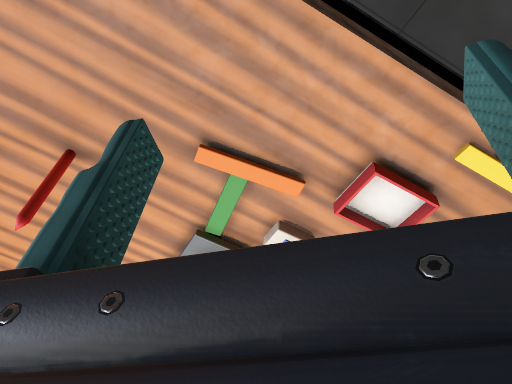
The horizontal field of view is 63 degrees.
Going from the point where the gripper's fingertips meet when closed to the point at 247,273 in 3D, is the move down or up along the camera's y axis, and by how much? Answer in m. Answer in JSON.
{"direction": "down", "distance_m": 0.042}

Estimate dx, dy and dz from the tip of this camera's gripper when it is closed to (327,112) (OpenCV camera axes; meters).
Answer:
(0.078, -0.073, 0.391)

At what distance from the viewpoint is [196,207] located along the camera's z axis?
66.8 cm

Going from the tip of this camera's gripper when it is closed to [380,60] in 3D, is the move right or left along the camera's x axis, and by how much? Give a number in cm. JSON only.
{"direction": "right", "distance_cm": 13.2}

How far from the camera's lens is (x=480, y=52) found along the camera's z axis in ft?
0.405

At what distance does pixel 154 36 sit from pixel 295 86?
0.586 ft

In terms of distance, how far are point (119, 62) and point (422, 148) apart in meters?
0.409

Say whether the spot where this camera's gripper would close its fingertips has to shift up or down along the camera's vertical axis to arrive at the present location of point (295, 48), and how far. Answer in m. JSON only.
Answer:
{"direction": "up", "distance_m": 0.138}

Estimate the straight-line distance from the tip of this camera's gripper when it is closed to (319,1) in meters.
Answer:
0.399

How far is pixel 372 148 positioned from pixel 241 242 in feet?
0.899

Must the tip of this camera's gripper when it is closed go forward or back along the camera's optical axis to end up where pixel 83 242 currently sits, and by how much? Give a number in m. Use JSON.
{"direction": "back", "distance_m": 0.037}

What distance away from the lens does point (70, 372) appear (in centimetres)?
6.1

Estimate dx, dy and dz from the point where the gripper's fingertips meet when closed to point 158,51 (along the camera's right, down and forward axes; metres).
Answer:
(-0.132, -0.140, 0.356)

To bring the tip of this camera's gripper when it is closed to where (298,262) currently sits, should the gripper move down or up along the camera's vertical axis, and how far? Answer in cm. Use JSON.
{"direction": "down", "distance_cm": 4.0}

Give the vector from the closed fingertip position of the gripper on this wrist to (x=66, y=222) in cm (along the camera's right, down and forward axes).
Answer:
(-6.6, 3.8, -3.5)

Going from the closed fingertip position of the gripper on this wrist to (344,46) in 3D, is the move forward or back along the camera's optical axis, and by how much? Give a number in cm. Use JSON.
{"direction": "forward", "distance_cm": 33.4}

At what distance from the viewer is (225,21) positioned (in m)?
0.476

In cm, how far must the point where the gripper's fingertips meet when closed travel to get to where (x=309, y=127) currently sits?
41.5

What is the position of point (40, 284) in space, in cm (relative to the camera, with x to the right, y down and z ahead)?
(-4.0, 1.7, 7.8)

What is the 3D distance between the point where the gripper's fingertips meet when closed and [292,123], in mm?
412
